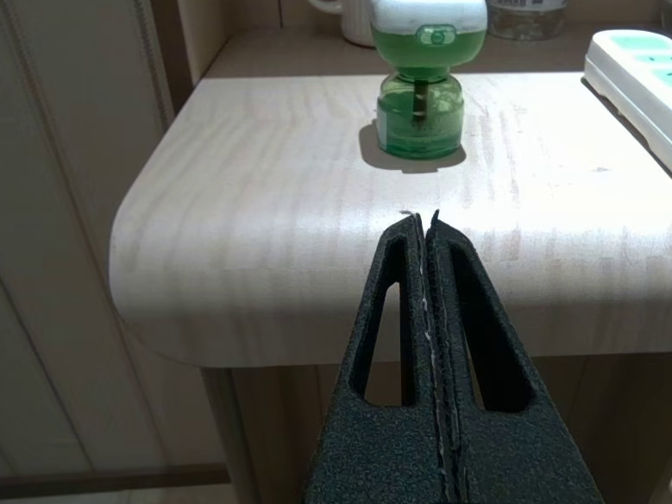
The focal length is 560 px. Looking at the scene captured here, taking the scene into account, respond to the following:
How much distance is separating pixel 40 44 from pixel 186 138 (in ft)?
1.115

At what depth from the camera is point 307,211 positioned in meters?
0.244

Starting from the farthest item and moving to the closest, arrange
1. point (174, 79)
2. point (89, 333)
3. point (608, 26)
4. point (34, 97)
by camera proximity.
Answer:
point (89, 333)
point (34, 97)
point (608, 26)
point (174, 79)

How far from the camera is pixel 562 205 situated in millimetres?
240

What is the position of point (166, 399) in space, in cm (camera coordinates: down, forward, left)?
(22.1, 86.1, 25.4)

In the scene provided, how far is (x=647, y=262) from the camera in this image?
0.750ft

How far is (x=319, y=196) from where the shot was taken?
0.830 ft

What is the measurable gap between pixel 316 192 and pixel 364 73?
0.550 ft

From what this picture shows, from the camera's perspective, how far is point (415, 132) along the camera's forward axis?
272 mm

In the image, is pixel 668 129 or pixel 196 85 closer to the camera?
pixel 668 129

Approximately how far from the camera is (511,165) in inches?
10.72

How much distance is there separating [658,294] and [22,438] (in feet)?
3.195

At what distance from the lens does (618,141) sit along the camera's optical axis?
0.288 m

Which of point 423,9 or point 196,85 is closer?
point 423,9

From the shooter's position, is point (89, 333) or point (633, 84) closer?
point (633, 84)

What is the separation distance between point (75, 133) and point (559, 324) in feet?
1.777

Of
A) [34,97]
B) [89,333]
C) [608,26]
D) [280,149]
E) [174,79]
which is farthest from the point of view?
[89,333]

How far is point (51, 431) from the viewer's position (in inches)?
35.71

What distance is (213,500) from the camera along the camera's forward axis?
3.099 ft

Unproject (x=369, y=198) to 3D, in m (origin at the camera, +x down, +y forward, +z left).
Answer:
(-0.024, 0.251, -0.015)

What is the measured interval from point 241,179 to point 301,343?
0.081 meters

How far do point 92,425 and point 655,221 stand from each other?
2.910ft

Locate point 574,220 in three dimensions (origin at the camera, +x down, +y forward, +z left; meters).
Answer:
(-0.013, 0.234, -0.102)
